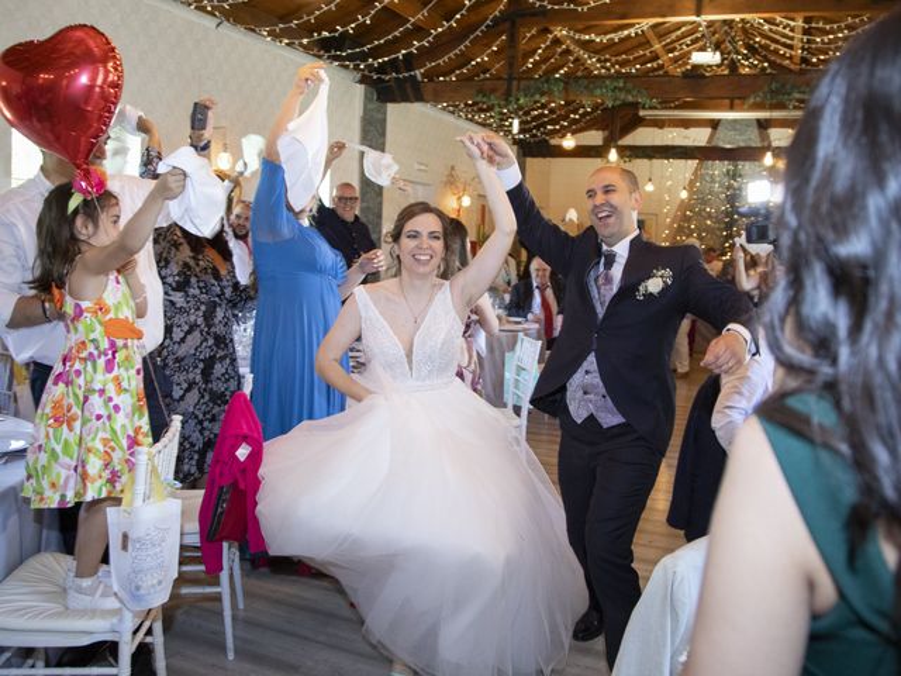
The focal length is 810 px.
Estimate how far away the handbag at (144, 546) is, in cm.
180.5
